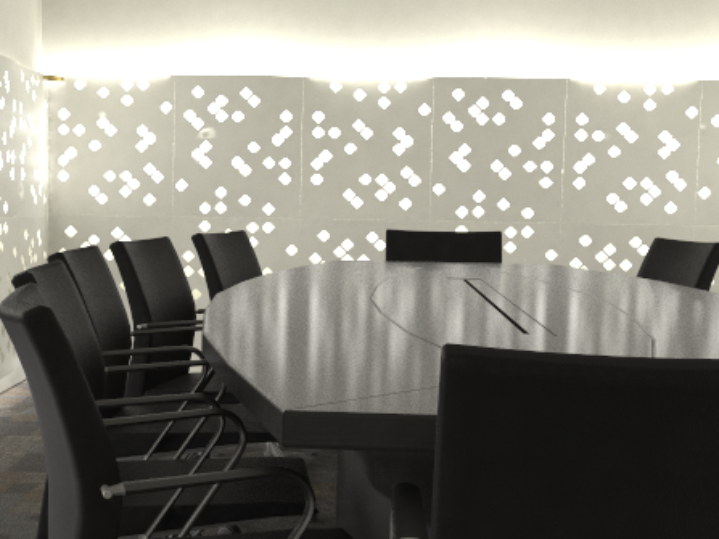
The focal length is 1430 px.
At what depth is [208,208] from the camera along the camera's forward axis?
22.3ft

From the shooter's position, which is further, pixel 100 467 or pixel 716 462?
pixel 100 467

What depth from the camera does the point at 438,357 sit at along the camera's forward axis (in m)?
2.07

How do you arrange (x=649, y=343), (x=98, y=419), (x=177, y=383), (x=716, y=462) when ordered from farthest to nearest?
(x=177, y=383), (x=649, y=343), (x=98, y=419), (x=716, y=462)

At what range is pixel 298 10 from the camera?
6742 mm

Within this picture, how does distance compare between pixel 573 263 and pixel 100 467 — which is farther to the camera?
pixel 573 263

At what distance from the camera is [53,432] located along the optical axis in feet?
5.62

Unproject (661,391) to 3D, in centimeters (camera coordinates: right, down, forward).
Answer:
(26, 11, 128)

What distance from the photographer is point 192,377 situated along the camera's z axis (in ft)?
12.7

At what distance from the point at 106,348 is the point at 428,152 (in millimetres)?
3637

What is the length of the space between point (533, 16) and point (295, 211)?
141 cm

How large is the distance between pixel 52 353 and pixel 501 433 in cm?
58

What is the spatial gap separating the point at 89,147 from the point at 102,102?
0.22 m

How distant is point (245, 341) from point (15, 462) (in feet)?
8.30

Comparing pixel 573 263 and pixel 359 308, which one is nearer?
pixel 359 308

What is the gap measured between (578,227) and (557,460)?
540 cm

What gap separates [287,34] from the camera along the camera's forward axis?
6751mm

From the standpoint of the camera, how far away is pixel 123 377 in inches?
131

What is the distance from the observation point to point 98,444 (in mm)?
1646

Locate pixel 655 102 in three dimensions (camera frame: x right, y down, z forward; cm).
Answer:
(132, -75, 664)

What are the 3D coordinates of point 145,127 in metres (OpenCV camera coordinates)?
(-1.02, -0.67, 6.77)

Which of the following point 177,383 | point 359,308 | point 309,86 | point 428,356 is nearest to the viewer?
point 428,356

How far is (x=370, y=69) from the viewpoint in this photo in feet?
22.2
